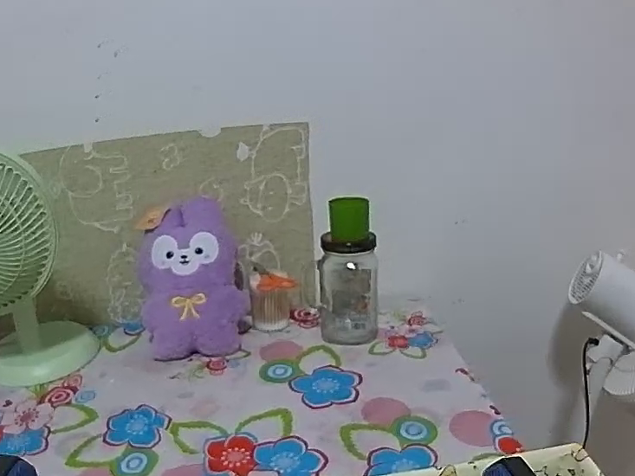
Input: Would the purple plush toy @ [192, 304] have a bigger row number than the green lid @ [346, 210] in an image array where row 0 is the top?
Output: Yes
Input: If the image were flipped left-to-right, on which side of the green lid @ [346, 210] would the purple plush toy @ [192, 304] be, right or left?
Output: Right
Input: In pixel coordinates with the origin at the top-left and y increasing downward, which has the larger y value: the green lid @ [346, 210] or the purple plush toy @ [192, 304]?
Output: The purple plush toy
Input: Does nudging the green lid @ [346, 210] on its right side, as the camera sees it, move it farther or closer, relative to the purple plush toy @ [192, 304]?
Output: Closer
